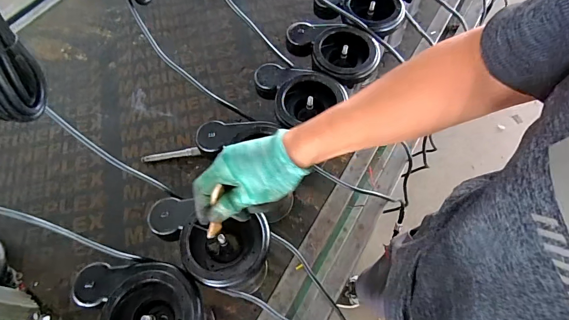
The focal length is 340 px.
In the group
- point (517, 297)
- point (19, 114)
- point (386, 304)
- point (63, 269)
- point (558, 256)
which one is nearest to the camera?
point (558, 256)

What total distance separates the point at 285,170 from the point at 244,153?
0.050 metres

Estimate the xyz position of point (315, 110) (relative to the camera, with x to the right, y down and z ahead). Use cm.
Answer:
(5.3, -8.3, 58.1)

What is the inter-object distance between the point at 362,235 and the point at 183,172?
368 mm

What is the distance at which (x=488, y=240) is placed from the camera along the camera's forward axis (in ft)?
0.906

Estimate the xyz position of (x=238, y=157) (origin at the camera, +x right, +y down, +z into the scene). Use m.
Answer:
(-0.051, -0.003, 0.377)

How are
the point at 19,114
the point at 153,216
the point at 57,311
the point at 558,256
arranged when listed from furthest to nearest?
the point at 57,311, the point at 153,216, the point at 19,114, the point at 558,256

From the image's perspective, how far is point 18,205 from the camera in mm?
661

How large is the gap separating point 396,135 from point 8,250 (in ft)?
2.236

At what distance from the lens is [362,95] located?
39.3 cm

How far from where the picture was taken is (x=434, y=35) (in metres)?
0.858

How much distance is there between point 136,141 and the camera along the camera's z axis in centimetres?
72.6

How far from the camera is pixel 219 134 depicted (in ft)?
1.708

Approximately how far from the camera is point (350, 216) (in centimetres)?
63.9

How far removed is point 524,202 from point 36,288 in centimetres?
72.1

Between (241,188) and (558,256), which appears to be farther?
(241,188)

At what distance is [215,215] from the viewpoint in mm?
400

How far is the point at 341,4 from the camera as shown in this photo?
65.1 cm

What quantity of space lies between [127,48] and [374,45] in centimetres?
60.8

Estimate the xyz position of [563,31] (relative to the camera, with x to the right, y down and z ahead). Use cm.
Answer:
(21.8, -10.0, 26.9)

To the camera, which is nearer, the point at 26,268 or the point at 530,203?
the point at 530,203

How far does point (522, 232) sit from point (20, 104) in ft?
1.504
